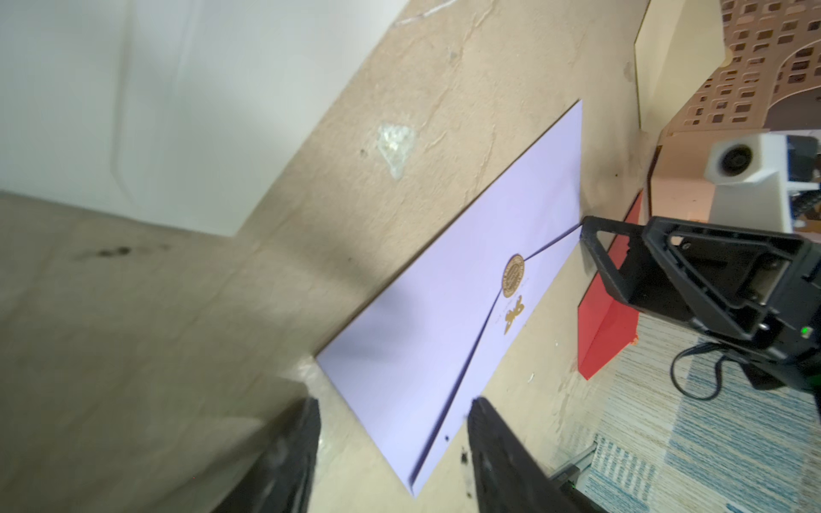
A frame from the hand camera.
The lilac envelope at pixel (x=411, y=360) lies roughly 33 mm from the fingertips.
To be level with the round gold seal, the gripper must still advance 90 mm.
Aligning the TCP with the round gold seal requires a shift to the right.
